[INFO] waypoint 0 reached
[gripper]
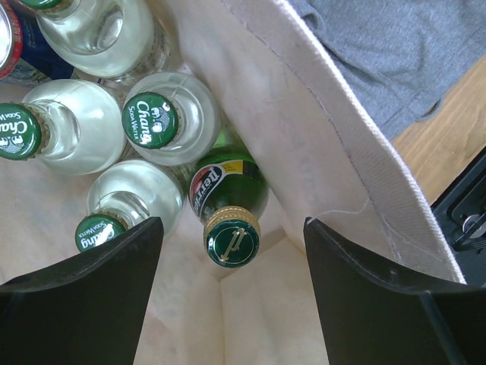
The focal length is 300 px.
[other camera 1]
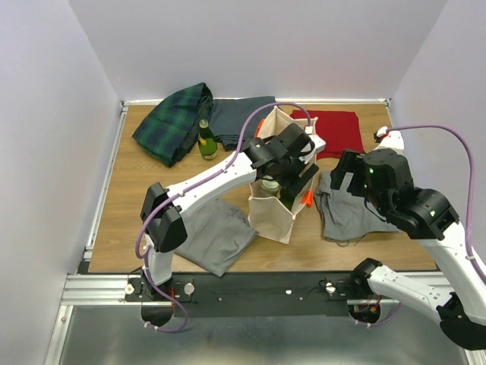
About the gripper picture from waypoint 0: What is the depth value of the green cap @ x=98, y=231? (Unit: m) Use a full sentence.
The range from the camera to the green cap @ x=98, y=231 is 0.152 m.
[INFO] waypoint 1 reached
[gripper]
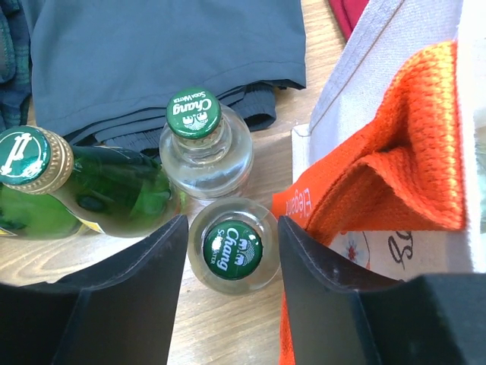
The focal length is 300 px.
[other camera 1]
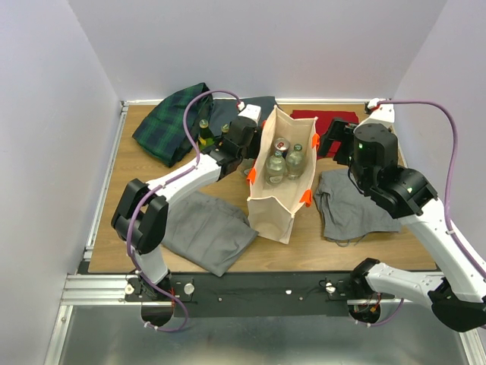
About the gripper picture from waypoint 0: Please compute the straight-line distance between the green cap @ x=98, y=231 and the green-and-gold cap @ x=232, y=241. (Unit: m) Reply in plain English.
Straight-line distance, the green cap @ x=98, y=231 to the green-and-gold cap @ x=232, y=241: 0.071 m.
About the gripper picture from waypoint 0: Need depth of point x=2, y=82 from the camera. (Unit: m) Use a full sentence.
Seen from the camera, point x=2, y=82 lies at a depth of 0.184 m.
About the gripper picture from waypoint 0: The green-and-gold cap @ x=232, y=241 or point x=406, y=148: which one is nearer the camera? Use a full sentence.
In the comparison between the green-and-gold cap @ x=232, y=241 and point x=406, y=148, the closer to the camera is the green-and-gold cap @ x=232, y=241.
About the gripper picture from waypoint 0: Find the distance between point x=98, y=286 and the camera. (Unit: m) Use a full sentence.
Judging by eye, point x=98, y=286 is 0.085 m from the camera.
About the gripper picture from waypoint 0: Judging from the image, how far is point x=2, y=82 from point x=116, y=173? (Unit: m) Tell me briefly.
Point x=2, y=82 and point x=116, y=173 sit about 0.087 m from each other.
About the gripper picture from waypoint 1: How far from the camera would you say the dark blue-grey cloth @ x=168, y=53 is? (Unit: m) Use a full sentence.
The z-distance from the camera to the dark blue-grey cloth @ x=168, y=53 is 0.301 m.
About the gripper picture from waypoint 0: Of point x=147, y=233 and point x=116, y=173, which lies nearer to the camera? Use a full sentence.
Between point x=147, y=233 and point x=116, y=173, the one more in the foreground is point x=147, y=233.
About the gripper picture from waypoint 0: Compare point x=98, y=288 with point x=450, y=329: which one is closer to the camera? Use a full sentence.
Point x=98, y=288 and point x=450, y=329 differ in depth, and the closer of them is point x=450, y=329.
